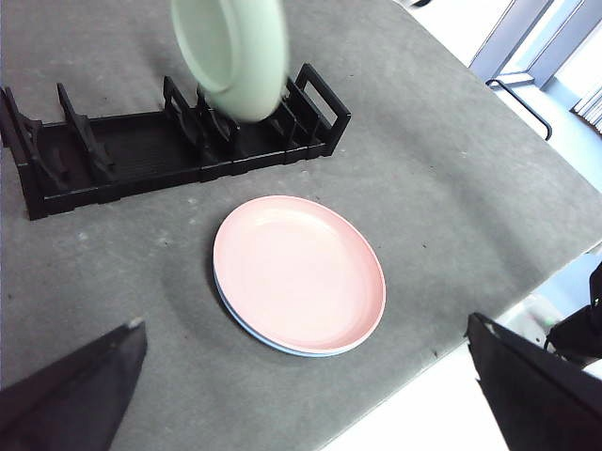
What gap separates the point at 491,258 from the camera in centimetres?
63.9

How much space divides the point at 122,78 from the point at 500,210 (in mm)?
625

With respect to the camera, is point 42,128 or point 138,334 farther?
point 42,128

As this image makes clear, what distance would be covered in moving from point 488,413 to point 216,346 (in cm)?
31.2

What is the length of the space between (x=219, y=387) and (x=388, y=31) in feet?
3.00

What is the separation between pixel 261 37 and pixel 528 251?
54.5 centimetres

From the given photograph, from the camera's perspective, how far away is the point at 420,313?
1.740 feet

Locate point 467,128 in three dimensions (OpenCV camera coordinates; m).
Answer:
(0.318, -0.196, 0.860)

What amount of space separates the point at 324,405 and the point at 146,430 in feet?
0.53

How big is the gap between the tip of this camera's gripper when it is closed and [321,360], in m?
0.34

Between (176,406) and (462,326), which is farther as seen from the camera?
(462,326)

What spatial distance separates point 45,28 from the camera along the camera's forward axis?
613mm

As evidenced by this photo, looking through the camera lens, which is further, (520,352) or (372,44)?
(372,44)

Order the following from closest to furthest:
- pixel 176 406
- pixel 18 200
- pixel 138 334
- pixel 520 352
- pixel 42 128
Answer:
pixel 520 352
pixel 138 334
pixel 176 406
pixel 18 200
pixel 42 128

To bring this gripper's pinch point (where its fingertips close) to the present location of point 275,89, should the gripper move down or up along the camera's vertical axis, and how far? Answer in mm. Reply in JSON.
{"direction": "up", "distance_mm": 153}

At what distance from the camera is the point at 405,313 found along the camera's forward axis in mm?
522

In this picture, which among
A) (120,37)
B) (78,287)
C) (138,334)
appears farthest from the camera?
(120,37)

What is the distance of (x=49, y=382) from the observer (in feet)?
0.28

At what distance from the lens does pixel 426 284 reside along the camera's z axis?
0.56 m

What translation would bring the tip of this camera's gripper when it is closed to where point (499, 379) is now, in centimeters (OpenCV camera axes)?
(4.5, 0.7, -2.0)

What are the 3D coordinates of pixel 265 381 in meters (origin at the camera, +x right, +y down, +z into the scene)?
(-0.041, 0.150, 0.413)

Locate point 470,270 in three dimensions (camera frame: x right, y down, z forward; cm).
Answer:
(23.1, 6.3, 60.8)

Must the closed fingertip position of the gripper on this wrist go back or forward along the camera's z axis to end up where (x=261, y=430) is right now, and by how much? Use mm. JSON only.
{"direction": "forward", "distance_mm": 261}

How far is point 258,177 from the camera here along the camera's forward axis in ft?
1.90

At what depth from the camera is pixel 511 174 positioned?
0.81 metres

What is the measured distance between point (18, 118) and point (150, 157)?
0.15 m

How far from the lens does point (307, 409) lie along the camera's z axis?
0.41 m
